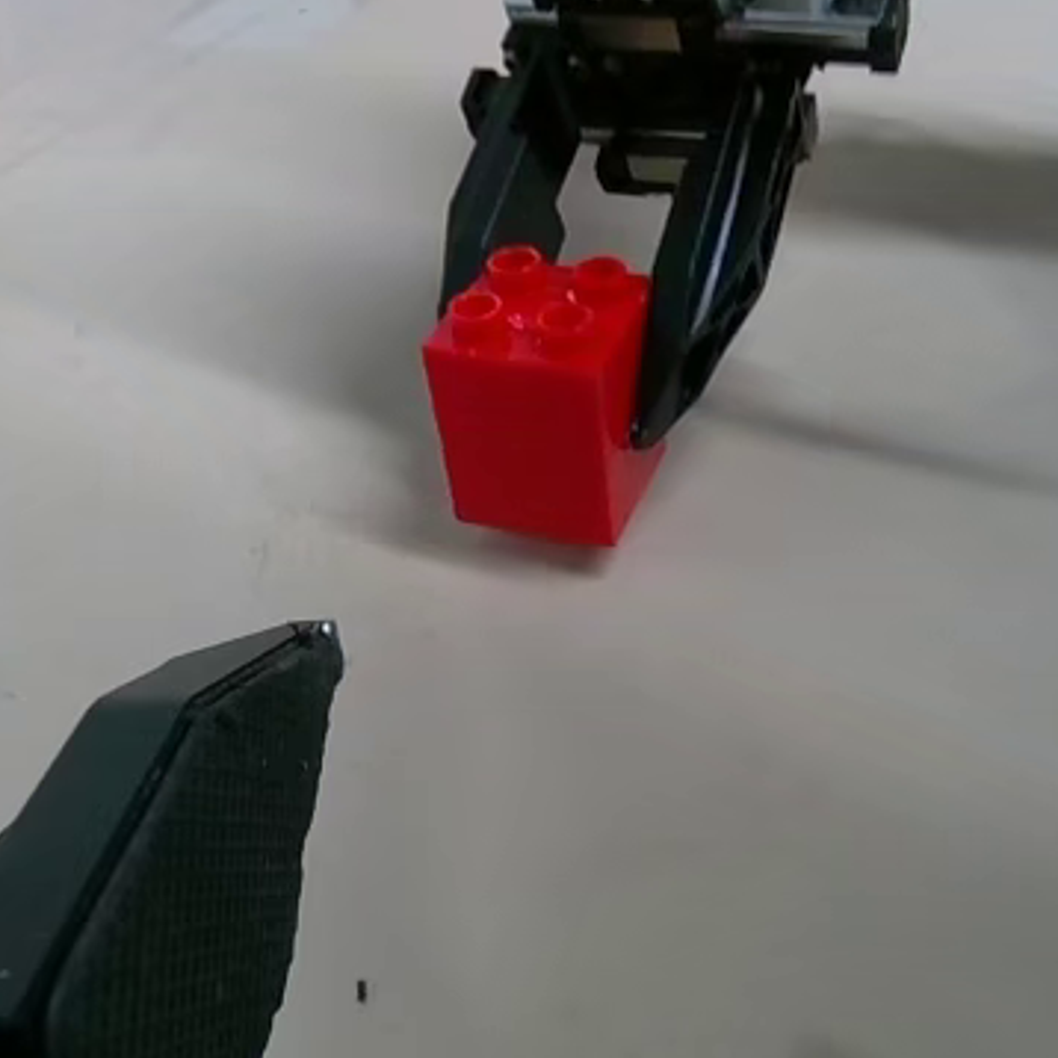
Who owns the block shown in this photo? The owner of the block cannot be determined from the photo.
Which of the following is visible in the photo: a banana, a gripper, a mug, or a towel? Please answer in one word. Gripper
What's the physical length of the cube seen at (548, 400)? 5.1 centimetres
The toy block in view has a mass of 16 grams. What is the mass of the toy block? 16 grams
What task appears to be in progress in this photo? A robotic gripper appears to be grasping a red toy block, either to pick it up or to set it down.
How wide does the cube seen at (548, 400) measure? 3.4 centimetres
